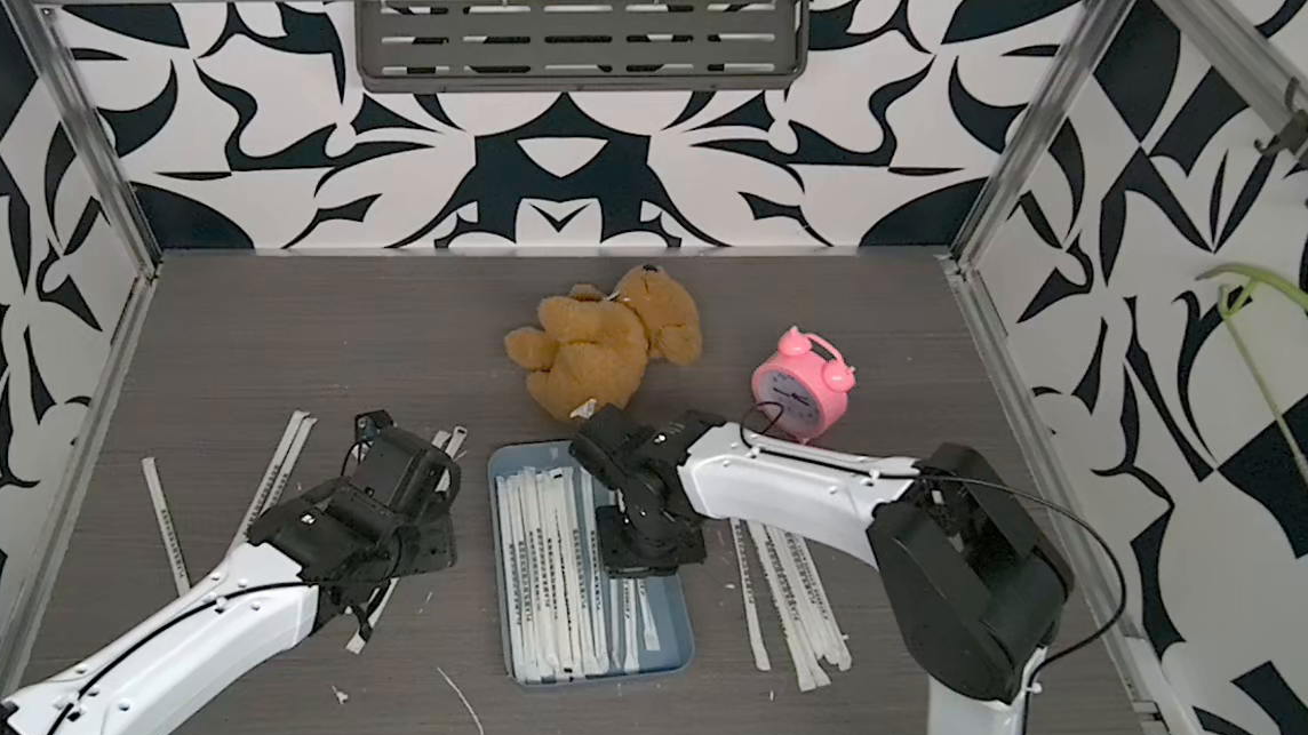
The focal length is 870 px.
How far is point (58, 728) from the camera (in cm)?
43.4
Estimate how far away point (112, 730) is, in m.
0.444
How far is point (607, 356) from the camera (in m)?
0.988
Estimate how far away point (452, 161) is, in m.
1.161
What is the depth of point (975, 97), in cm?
108.7
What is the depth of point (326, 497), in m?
0.659
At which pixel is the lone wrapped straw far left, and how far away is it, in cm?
(152, 476), 99.9 cm
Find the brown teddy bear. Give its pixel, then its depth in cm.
(588, 354), 97.3 cm
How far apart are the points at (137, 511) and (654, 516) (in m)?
0.602
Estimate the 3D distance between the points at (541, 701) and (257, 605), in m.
0.413
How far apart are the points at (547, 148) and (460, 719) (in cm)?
69.6
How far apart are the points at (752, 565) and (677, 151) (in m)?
0.540
